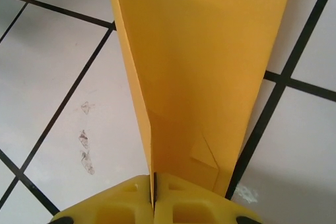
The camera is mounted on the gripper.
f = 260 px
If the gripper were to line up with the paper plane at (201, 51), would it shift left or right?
right
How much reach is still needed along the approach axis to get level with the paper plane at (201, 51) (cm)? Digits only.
5.0
